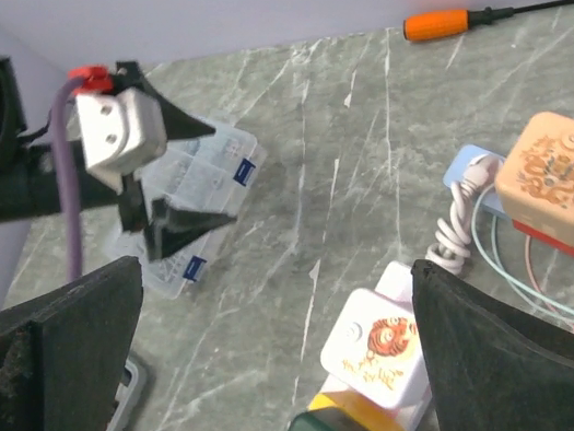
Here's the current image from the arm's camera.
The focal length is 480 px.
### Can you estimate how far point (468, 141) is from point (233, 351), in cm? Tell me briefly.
The distance separating point (233, 351) and point (468, 141) is roughly 31.5 cm.

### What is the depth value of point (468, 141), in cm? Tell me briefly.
The z-distance from the camera to point (468, 141) is 44.7 cm.

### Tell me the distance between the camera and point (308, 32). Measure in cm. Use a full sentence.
The distance from the camera to point (308, 32) comes out to 57.4 cm.

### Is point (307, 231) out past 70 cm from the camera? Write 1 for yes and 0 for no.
0

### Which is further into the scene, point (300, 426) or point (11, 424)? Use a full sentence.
Of point (300, 426) and point (11, 424), the one farther from the camera is point (300, 426).

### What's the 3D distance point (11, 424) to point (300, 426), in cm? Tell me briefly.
The straight-line distance between point (11, 424) and point (300, 426) is 22.9 cm.

